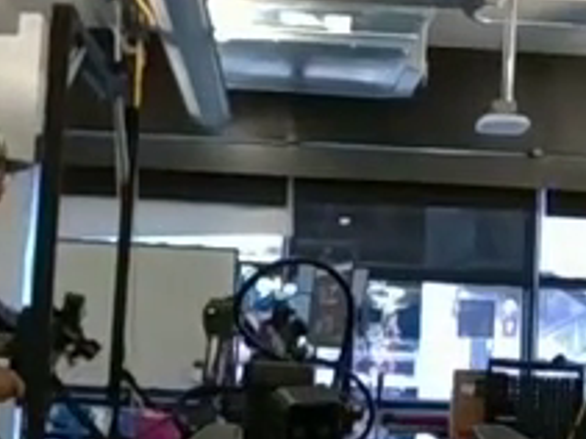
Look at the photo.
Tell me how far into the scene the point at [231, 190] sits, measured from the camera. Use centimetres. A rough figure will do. It's 511 centimetres away.
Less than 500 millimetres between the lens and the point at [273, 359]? no
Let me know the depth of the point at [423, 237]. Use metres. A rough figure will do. Its depth is about 4.91 metres.
